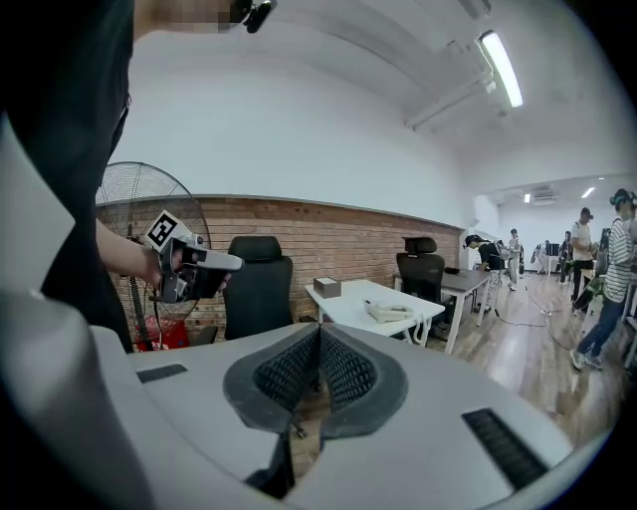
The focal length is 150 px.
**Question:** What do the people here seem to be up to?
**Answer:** Apparently recording demonstrations with handheld grippers.

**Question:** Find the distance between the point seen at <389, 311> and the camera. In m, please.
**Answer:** 0.604 metres.

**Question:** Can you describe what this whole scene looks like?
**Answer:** This is a wide fisheye view of a bright indoor workspace with white walls, a brick-patterned lower section and a wood-look floor. A person in dark clothing stands close by on the left holding a handheld device with a black-and-white square marker, near a large fan. Desks and black office chairs line the wall, and several other people are standing or working on the right.

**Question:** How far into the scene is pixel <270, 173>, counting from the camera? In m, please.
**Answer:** 1.025 metres.

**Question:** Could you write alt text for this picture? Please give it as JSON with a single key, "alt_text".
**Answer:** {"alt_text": "Fisheye view of a bright workspace with desks, black office chairs, a large fan, a person holding a marked handheld device, and other people in the background"}

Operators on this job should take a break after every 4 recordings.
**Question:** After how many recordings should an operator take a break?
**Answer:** An operator should take a break after every 4 recordings.

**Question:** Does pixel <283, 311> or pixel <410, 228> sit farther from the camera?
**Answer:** Pixel <410, 228>.

